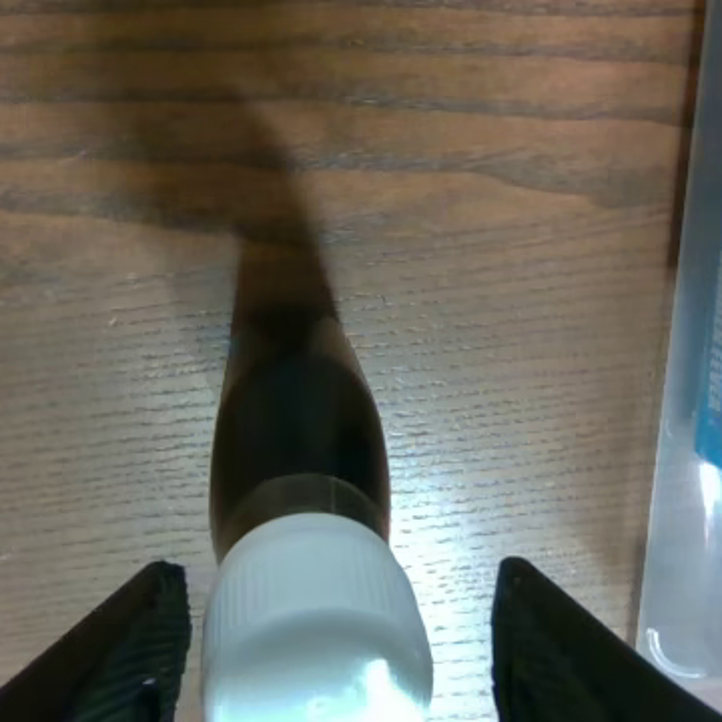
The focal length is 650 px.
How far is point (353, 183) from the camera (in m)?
0.170
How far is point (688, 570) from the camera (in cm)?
21.9
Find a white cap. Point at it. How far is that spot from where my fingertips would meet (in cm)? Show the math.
Where the fingertips would meet: at (317, 593), depth ≈ 9.5 cm
White cap: at (315, 644), depth ≈ 7.8 cm
Forward = object depth − fingertip depth = 7.8 − 9.5 = -1.7 cm
Right of the fingertips ≈ 0.0 cm
Down from the fingertips ≈ 0.0 cm
Straight-line distance = √(forward² + right² + down²) = √((-1.7)² + 0.0² + 0.0²) = 1.7 cm
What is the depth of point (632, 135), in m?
0.173
